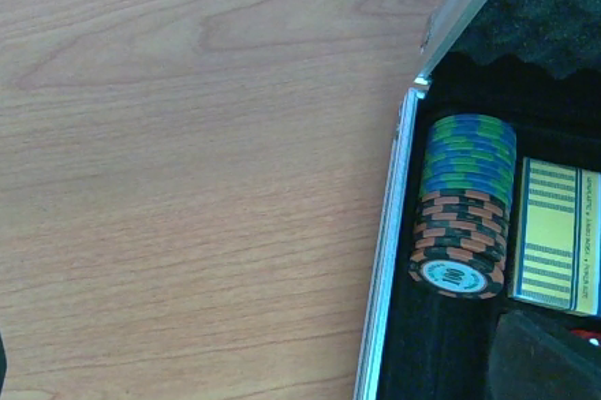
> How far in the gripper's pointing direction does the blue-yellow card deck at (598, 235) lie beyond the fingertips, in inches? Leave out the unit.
4.9
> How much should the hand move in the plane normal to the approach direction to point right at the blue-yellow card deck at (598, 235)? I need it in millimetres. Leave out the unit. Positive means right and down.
[+155, +59]
